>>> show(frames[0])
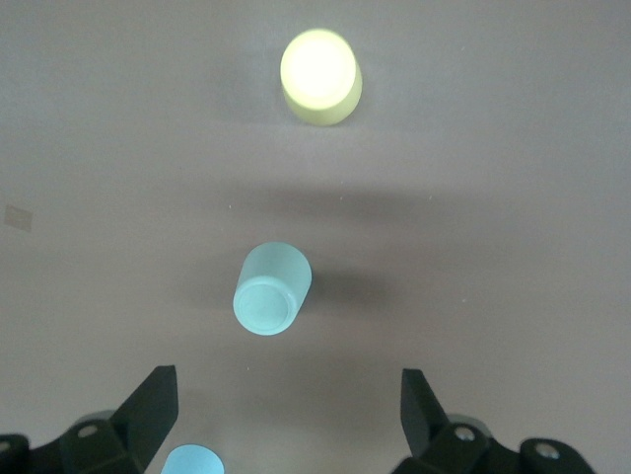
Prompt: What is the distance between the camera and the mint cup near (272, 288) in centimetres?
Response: 32.4 cm from the camera.

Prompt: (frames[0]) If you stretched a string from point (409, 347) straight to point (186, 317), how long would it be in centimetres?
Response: approx 25.3 cm

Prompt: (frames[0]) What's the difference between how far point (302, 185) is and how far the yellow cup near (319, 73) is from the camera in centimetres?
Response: Point (302, 185) sits 10.6 cm further back.

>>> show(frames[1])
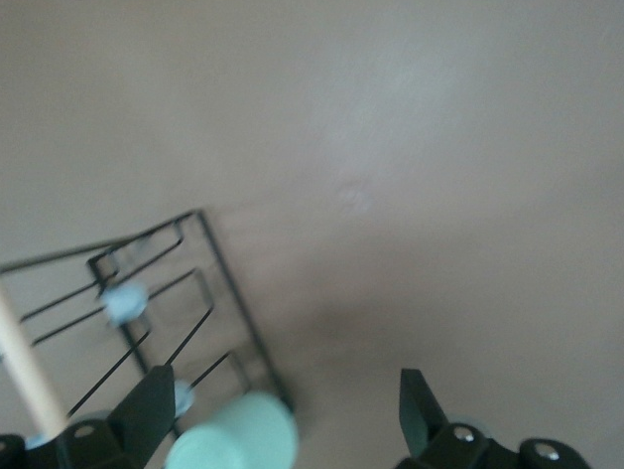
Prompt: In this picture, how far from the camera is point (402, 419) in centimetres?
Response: Roughly 14.2 cm.

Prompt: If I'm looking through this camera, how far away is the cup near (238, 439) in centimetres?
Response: Close to 28.2 cm.

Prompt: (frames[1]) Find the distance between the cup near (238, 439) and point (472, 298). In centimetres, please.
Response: Looks like 23.0 cm.

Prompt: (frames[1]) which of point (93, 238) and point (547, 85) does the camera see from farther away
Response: I think point (93, 238).

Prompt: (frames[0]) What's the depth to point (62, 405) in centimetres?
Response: Close to 47.0 cm.

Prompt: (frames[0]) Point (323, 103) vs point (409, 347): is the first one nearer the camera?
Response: Yes

